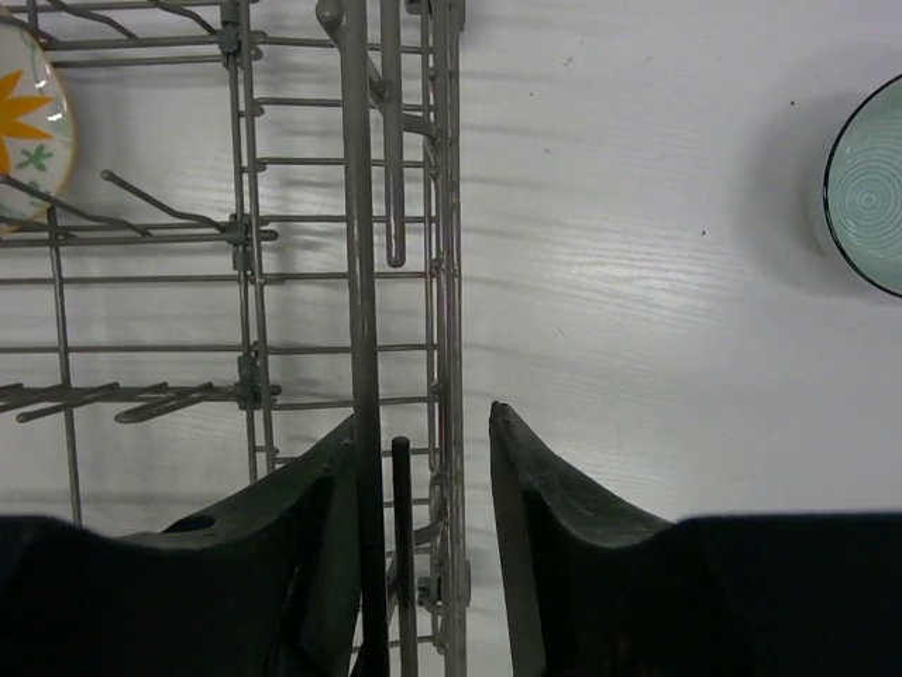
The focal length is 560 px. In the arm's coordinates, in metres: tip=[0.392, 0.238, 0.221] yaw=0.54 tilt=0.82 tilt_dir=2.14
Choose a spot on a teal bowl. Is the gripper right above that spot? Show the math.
Teal bowl: pixel (863, 175)
Going straight down, the gripper lands at: (458, 357)
Offset right in the picture ≈ 0.221 m
Offset up in the picture ≈ 0.097 m
Picture right, in the arm's axes = (cos(yaw), sin(yaw)) = (cos(0.54), sin(0.54)) = (0.858, 0.514)
Picture up, in the arm's axes = (-sin(yaw), cos(yaw)) = (-0.514, 0.858)
Move = offset right · picture right + offset up · picture up = 0.221 · (0.858, 0.514) + 0.097 · (-0.514, 0.858) = (0.140, 0.197) m
Goal = tip + move = (0.392, 0.238) + (0.140, 0.197) = (0.532, 0.435) m
Distance to move = √(0.140² + 0.197²) = 0.242 m
Lined up (within 0.02 m)? 0.242 ≥ 0.02, so no
